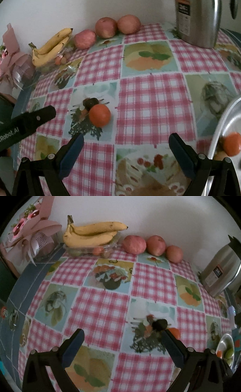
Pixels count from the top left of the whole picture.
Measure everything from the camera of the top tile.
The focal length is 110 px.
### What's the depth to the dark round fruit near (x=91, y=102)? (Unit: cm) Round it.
Approximately 19 centimeters

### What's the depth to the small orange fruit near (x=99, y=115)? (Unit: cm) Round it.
Approximately 16 centimeters

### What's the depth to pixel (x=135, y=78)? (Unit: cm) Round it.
Approximately 20 centimeters

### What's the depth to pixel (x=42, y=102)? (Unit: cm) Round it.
Approximately 28 centimeters

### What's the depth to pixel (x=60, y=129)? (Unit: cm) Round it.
Approximately 20 centimeters

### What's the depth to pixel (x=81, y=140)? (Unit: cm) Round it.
Approximately 10 centimeters

